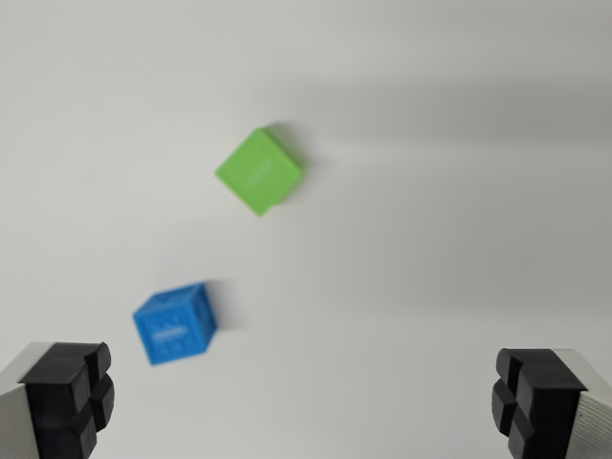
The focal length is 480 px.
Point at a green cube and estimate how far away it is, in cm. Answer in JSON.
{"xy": [259, 169], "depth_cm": 40.9}
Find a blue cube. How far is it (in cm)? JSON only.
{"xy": [176, 323], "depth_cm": 44.0}
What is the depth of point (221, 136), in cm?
45.4
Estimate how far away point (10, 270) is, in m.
0.486
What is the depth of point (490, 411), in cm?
50.6
